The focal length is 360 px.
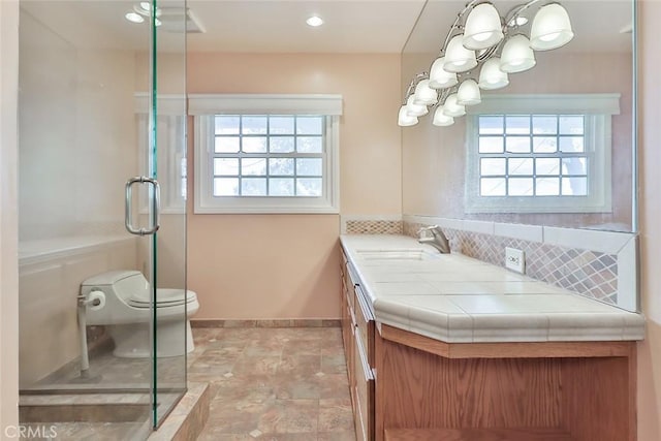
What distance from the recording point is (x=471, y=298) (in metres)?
1.05

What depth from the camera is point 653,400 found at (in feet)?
2.82

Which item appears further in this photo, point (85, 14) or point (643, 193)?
point (85, 14)

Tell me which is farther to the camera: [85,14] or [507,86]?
[85,14]

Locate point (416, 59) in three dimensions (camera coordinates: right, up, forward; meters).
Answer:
(0.64, 1.20, 2.72)

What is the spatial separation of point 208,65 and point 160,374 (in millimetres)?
2656

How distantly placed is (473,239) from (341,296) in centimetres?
134

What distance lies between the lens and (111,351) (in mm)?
2023

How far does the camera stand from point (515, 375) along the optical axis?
1051 millimetres

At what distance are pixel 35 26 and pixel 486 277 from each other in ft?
8.43

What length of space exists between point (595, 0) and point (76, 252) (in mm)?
2631

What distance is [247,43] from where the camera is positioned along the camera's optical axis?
10.1 ft

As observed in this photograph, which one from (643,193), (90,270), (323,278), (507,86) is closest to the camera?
(643,193)

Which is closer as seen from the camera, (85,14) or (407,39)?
(85,14)

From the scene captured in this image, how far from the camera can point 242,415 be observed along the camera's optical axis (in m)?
1.89

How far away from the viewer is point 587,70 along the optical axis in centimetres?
109

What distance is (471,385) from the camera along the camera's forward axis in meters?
1.06

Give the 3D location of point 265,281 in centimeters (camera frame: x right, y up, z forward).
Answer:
(-58, -55, 328)

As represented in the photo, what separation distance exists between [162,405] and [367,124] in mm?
2609

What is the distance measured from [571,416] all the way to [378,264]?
83 centimetres

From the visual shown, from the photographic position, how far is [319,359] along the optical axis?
2.56m

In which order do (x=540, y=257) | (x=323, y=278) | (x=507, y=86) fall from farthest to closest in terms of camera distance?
(x=323, y=278), (x=507, y=86), (x=540, y=257)

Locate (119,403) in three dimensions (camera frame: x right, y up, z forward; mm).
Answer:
(-951, -823, 1637)
